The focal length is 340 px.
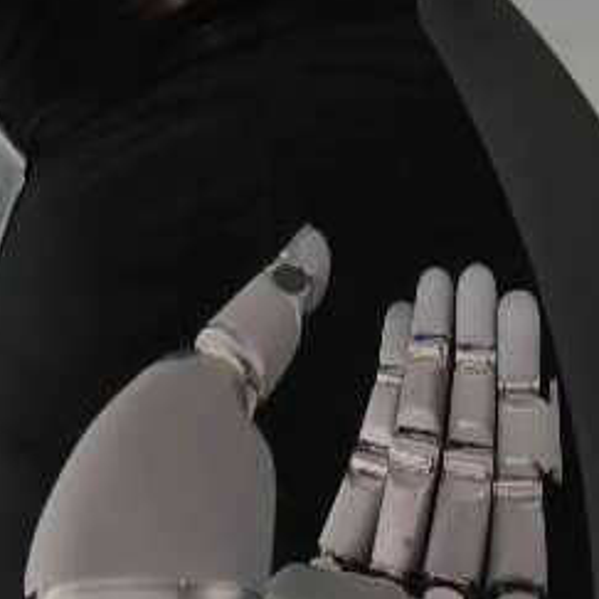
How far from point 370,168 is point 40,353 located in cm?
99.7

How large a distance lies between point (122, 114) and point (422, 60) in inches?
41.60

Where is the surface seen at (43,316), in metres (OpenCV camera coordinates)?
(-0.791, 0.011, 0.870)

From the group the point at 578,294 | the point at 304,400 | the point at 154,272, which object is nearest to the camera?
the point at 578,294

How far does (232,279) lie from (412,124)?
1.799 ft

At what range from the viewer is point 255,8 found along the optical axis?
3.412ft

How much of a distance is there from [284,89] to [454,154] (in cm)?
51.2

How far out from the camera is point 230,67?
1.068 metres

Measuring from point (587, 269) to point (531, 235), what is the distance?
119 millimetres

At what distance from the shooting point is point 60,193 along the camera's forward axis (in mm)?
1079

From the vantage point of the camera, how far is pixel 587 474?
247mm

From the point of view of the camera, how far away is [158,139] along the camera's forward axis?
1015 mm

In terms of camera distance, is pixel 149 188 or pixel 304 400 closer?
pixel 304 400

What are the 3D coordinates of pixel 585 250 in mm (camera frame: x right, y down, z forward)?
(263, -49, 248)

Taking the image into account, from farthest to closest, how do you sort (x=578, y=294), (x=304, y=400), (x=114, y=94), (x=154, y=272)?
(x=114, y=94)
(x=154, y=272)
(x=304, y=400)
(x=578, y=294)

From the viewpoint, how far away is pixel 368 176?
2.540 feet

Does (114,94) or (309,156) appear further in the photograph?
(114,94)

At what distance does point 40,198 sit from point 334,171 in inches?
45.63

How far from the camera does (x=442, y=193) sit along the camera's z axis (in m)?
0.712

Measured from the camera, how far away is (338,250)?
711mm

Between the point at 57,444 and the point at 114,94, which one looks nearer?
the point at 57,444

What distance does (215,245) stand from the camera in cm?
79.3

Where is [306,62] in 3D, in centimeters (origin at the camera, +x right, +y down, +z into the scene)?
(2.2, -60.0, 98.9)
